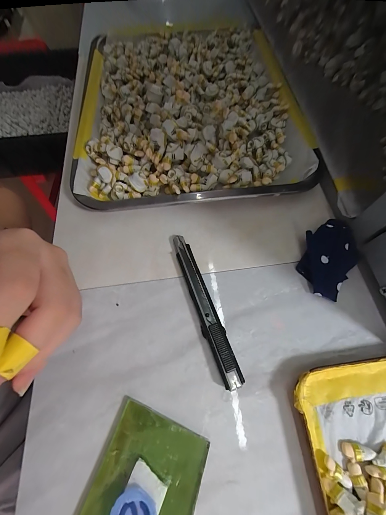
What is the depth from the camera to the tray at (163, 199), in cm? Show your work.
Edges: (72, 155), (321, 156)
Actual size across the line of sight ≈ 30.7 cm
Apparent size = √((321 − 72)² + (156 − 155)²) = 249 px
Focal length ≈ 220 px
Distance from the camera = focal length × actual size / apparent size = 220 × 30.7 / 249 = 27.1 cm
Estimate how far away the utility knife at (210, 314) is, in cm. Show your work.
Edges: (173, 236), (237, 389)
Actual size across the line of sight ≈ 14.2 cm
Apparent size = √((237 − 173)² + (389 − 236)²) = 166 px
Distance from the camera = focal length × actual size / apparent size = 220 × 14.2 / 166 = 18.8 cm
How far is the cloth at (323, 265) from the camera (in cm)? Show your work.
Edges: (343, 220), (313, 293)
Actual size across the line of sight ≈ 7.2 cm
Apparent size = √((343 − 313)² + (293 − 220)²) = 79 px
Distance from the camera = focal length × actual size / apparent size = 220 × 7.2 / 79 = 20.1 cm
